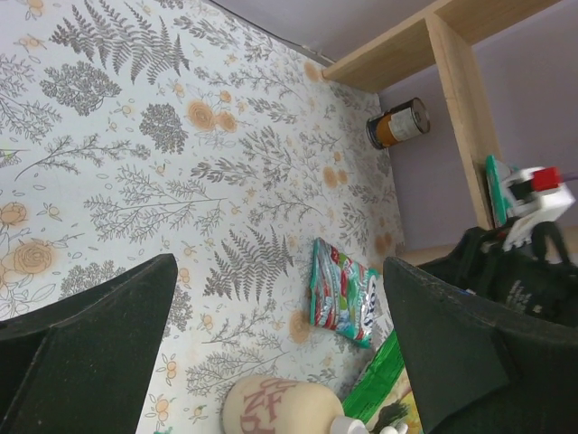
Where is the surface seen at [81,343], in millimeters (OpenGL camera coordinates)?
(-46, -28, -81)

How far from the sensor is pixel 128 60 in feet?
1.293

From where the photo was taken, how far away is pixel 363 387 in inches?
20.36

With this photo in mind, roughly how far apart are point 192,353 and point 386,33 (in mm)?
562

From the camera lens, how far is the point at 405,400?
19.58 inches

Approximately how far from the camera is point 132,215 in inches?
14.25

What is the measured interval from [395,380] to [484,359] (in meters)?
0.490

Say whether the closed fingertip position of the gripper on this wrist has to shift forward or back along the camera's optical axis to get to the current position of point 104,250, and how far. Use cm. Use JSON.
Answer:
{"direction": "forward", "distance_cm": 18.6}

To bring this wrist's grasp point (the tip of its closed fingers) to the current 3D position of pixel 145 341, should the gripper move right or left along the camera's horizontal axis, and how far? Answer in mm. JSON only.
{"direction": "left", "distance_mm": 44}

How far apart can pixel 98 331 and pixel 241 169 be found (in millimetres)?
405

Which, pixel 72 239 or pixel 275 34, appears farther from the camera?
pixel 275 34

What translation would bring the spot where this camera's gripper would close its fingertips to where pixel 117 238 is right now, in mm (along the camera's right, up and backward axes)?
(-160, 0, -198)

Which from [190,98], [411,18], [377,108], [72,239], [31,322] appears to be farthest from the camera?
[377,108]

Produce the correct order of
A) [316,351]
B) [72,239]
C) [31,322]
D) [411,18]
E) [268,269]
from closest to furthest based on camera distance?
[31,322] < [72,239] < [268,269] < [316,351] < [411,18]

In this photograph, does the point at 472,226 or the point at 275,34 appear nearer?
the point at 275,34

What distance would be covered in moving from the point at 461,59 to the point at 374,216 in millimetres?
314

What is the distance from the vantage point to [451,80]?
52.6 centimetres

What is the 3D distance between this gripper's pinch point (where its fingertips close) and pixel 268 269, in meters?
0.334

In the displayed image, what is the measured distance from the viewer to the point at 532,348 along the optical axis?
0.200ft

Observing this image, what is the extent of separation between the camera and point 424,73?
0.764 m

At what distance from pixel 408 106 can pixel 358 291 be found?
1.243 feet

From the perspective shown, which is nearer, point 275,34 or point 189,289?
point 189,289

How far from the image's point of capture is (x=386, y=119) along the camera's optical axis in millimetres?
722

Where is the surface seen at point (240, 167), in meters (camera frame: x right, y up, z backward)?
(-0.056, 0.071, -0.481)

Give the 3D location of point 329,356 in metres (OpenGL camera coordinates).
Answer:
(0.071, -0.205, -0.531)

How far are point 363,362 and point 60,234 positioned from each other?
1.596ft

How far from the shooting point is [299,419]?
0.317 metres
